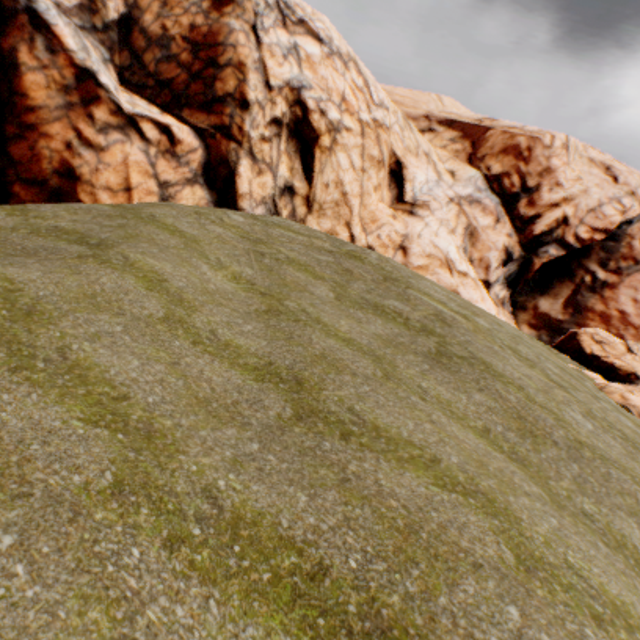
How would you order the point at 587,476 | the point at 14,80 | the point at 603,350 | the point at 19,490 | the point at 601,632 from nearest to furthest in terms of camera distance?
the point at 19,490 → the point at 601,632 → the point at 587,476 → the point at 14,80 → the point at 603,350

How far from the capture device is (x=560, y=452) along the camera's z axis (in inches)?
397

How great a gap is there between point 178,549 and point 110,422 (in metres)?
1.89

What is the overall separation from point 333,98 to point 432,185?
11.1 meters

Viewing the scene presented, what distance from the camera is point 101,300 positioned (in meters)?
8.22

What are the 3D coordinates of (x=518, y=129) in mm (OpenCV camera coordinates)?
(13650, -13381, 38367)

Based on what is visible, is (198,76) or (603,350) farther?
(603,350)

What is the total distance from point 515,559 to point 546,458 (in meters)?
4.60

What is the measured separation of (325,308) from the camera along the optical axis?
41.7 ft

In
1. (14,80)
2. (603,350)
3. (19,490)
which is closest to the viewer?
(19,490)

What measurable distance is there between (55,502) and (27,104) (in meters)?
18.5

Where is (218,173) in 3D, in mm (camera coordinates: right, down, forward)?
(-4170, -5891, 20088)

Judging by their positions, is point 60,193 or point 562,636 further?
point 60,193

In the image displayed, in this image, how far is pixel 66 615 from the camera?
307 cm

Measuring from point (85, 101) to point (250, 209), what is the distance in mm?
7332

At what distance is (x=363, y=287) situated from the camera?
15.4 metres

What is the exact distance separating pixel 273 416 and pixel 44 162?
629 inches

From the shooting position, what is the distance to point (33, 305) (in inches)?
283

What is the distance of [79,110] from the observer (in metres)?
17.8

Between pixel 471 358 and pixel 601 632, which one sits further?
pixel 471 358

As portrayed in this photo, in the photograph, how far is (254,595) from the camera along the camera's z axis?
394 centimetres

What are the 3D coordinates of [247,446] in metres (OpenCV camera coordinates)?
(-0.91, 1.54, 5.99)

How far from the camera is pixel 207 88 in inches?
803
